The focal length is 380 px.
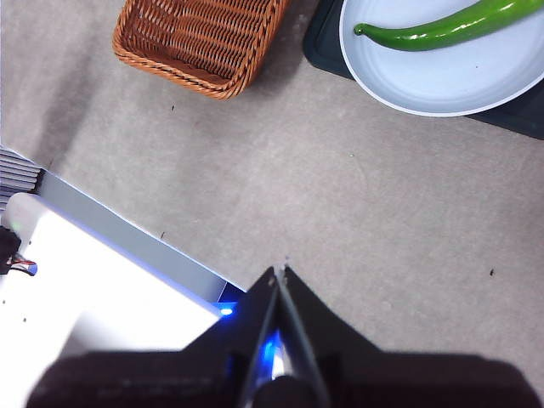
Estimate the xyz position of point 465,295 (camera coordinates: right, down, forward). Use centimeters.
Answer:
(16.3, 8.1, 33.7)

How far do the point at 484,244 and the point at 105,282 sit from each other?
1.399 ft

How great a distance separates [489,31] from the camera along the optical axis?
0.340 m

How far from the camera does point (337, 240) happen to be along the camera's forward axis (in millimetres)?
384

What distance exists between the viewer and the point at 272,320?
0.348 feet

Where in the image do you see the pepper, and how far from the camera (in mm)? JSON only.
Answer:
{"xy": [442, 27], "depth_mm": 342}

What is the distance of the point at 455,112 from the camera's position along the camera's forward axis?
33.7 cm

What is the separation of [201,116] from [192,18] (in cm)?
12.2

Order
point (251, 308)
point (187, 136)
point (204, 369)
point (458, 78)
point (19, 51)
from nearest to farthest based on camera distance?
point (204, 369) < point (251, 308) < point (458, 78) < point (187, 136) < point (19, 51)

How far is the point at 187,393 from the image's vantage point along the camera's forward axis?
0.053 m

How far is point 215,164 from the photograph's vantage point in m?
0.447

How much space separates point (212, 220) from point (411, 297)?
22.6 cm

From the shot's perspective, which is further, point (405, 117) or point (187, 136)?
point (187, 136)

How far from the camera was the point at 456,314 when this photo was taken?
33.8 cm

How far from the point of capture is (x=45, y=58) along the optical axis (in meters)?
0.578

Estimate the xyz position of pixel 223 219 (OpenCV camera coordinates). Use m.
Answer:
(-0.062, 0.019, 0.434)

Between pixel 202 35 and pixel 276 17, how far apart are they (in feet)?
0.416

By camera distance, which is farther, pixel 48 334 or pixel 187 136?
pixel 48 334
